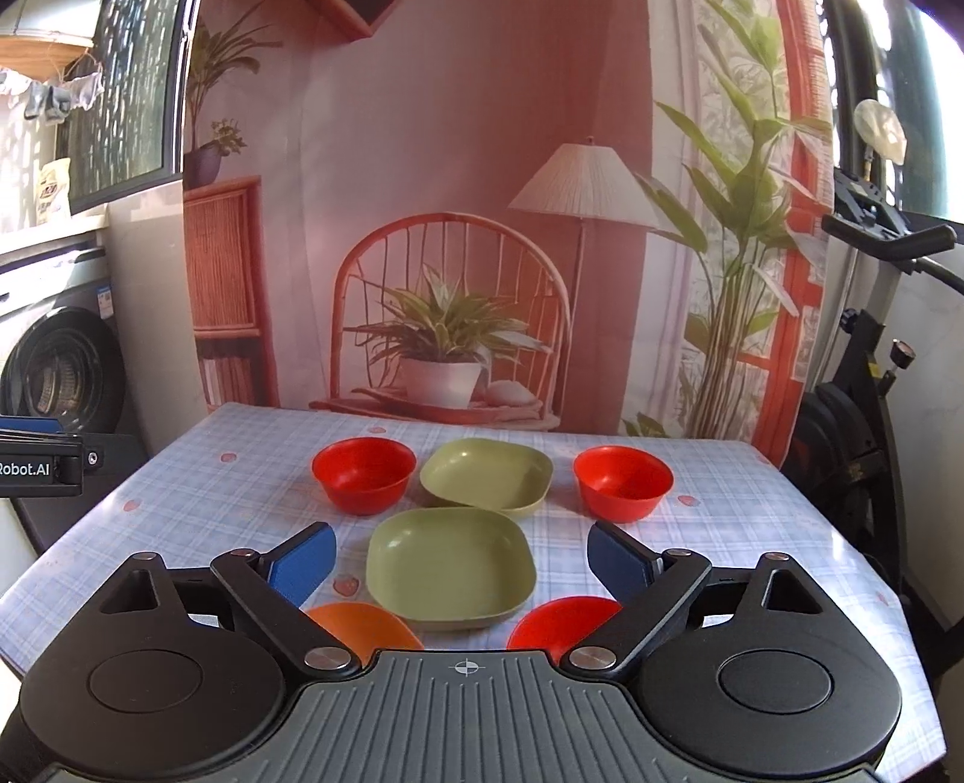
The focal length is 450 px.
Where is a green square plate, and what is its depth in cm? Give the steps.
Location: (470, 471)
Opposite edges: (425, 463), (548, 486)
Size in the image = sqrt((548 - 425)^2 + (486 - 463)^2) = 125 px
True size: about 14.7 cm
Distance from the camera = focal length * true size / size in the image = 450 * 14.7 / 125 = 52.9 cm
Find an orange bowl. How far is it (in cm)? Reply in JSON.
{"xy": [366, 629], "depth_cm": 31.6}
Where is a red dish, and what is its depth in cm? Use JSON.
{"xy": [363, 474], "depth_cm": 52.7}
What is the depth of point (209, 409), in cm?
86.4
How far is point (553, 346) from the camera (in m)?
0.74
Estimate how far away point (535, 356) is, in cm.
75.3
